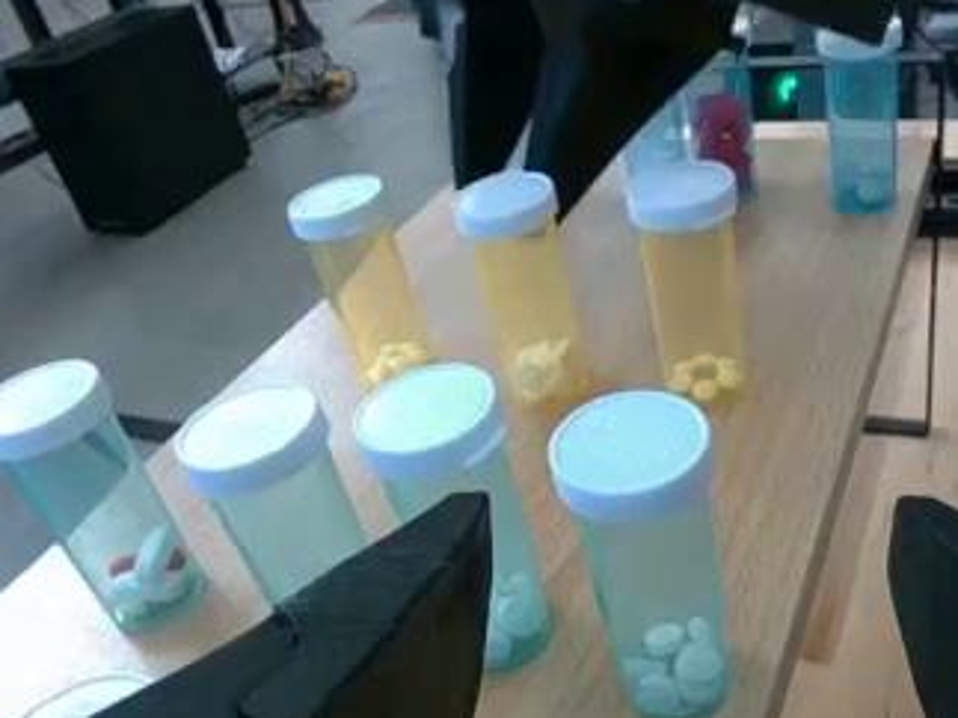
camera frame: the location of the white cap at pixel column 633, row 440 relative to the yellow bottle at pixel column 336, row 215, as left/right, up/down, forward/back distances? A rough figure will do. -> 78 millimetres to the right, 53 millimetres down, 100 millimetres back
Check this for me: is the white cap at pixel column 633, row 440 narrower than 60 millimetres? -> Yes
